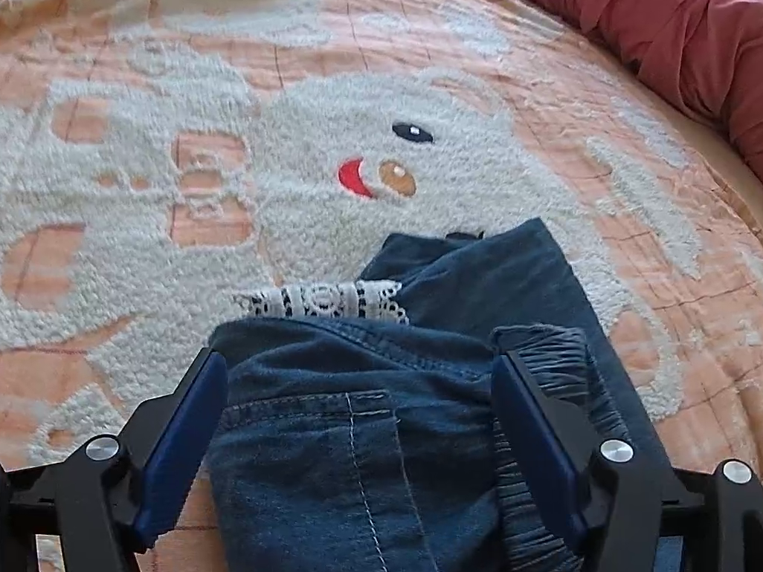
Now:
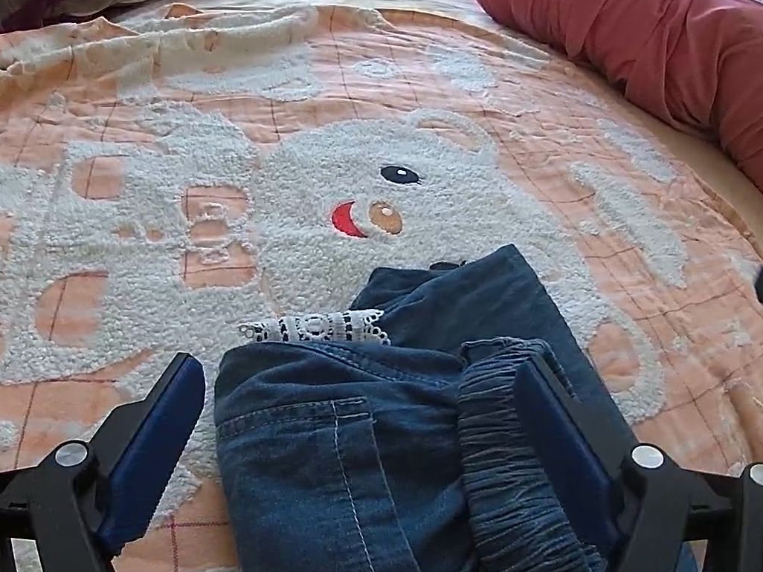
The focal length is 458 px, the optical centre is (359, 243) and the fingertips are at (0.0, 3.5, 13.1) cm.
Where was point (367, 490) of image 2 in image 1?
[388, 503]
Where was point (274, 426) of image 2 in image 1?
[276, 422]
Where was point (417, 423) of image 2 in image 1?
[446, 423]
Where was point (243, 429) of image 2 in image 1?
[237, 423]
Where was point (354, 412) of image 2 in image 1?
[373, 409]
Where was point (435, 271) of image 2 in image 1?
[454, 241]
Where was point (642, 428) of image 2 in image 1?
[662, 426]
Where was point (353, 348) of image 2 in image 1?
[369, 327]
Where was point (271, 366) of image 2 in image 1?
[272, 346]
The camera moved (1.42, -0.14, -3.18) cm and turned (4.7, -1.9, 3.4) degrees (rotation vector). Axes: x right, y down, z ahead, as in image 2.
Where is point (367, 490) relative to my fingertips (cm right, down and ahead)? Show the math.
Same point in image 1: (388, 503)
Lens distortion: large, but it mostly cancels out here
Without the rotation = (388, 503) rotated by (-4.7, 1.9, -3.4) degrees = (423, 553)
Shift in y = 553 − 490 = 63 px
Pixels from centre = 553 − 243 = 310 px
Depth = (focal length × move down − pixels from centre × move ahead) / shift = (458 × (-0.14) − 310 × (-3.18)) / 63 = (-64.12 − (-985.8)) / 63 = 921.68 / 63 = 14.6 cm
Right of the camera ≈ 0.3 cm
Down from the camera ≈ 8.8 cm
Offset = (right, down, depth) − fingertips = (0.3, 8.8, 14.6) − (0.0, 3.5, 13.1) = (0.3, 5.3, 1.5) cm
Between the fingers? no
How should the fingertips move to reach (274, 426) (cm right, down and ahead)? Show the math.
Same point in image 1: (276, 422)
Lens distortion: small
Without the rotation = (276, 422) rotated by (-4.7, 1.9, -3.4) degrees = (301, 470)
Shift in y = 470 − 426 = 44 px
Pixels from centre = 470 − 243 = 227 px
Depth = (focal length × move down − pixels from centre × move ahead) / shift = (458 × (-0.14) − 227 × (-3.18)) / 44 = (-64.12 − (-721.86)) / 44 = 657.74 / 44 = 14.9 cm
Right of the camera ≈ -3.0 cm
Down from the camera ≈ 6.4 cm
Offset = (right, down, depth) − fingertips = (-3.0, 6.4, 14.9) − (0.0, 3.5, 13.1) = (-3.0, 2.9, 1.8) cm
Between the fingers? no
